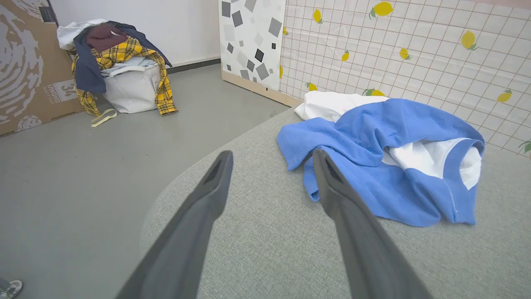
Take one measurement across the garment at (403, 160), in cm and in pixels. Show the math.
Actual span: about 26.1 cm
Opposite edges: (281, 128), (478, 180)
Apparent span = sqrt((478 - 281)^2 + (180 - 128)^2) = 204 px
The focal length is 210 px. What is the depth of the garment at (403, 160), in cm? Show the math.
Depth = focal length * actual span / apparent span = 210 * 26.1 / 204 = 26.9 cm
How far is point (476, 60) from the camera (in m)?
0.64
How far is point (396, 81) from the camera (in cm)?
81.8
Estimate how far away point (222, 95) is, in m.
1.34
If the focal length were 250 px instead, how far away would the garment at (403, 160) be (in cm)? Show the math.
Depth = focal length * actual span / apparent span = 250 * 26.1 / 204 = 32.0 cm
